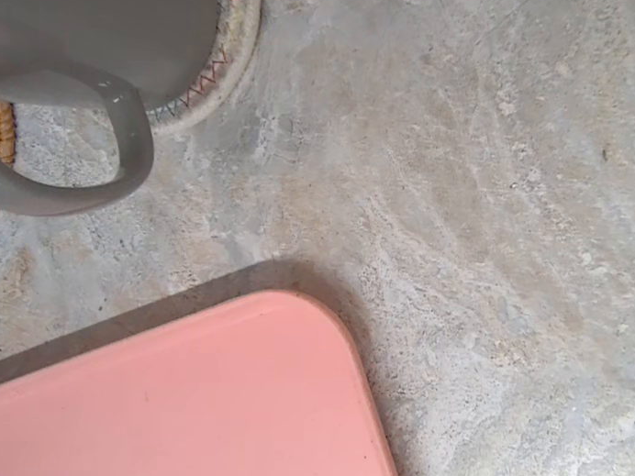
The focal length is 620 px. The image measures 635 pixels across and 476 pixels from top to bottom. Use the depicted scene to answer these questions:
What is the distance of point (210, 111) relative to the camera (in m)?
0.268

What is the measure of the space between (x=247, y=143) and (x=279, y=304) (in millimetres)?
64

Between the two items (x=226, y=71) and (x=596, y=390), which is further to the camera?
(x=226, y=71)

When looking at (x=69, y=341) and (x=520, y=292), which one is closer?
(x=520, y=292)

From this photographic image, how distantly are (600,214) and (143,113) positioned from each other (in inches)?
6.73

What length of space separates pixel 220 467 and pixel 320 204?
0.117m

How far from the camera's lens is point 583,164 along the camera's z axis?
211mm

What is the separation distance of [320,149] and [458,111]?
5.8 cm

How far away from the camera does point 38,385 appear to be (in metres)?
0.322

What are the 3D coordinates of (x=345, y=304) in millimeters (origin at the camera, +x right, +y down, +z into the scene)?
(13, 25, 255)

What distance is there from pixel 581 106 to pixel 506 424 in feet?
0.379

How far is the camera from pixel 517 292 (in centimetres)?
22.5

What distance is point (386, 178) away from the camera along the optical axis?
9.54 inches

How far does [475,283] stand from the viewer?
0.232 metres

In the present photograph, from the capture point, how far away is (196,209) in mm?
280

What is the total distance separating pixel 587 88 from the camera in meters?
0.207

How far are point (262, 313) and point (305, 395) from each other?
0.037m

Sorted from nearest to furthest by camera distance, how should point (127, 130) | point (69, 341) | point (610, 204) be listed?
point (610, 204)
point (127, 130)
point (69, 341)

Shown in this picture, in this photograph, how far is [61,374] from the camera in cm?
31.5

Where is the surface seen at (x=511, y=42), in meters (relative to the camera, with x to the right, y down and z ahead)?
(0.072, -0.067, 0.217)

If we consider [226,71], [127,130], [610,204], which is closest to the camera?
[610,204]

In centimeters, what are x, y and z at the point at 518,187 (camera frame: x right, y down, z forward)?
(7.6, -1.7, 22.1)
